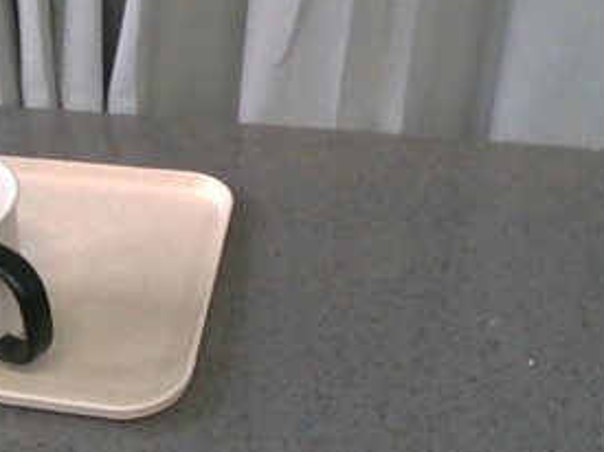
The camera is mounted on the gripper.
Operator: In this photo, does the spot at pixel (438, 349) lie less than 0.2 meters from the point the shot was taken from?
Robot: No
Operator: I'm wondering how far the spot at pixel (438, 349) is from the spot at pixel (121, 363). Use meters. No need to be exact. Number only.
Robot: 0.17
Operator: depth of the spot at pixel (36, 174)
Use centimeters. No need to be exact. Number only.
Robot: 60
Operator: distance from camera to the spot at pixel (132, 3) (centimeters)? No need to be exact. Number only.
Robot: 63
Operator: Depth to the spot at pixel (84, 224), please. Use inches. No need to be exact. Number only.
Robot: 22
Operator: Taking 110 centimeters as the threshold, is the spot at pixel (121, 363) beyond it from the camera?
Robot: No
